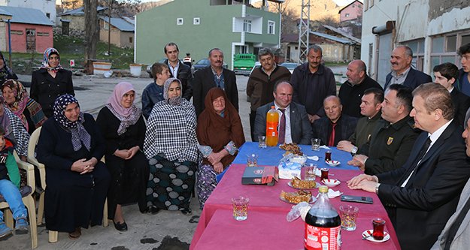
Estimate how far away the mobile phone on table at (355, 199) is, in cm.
281.2
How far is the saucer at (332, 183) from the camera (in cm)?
315.4
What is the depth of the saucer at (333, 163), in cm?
384.9
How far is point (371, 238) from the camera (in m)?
2.281
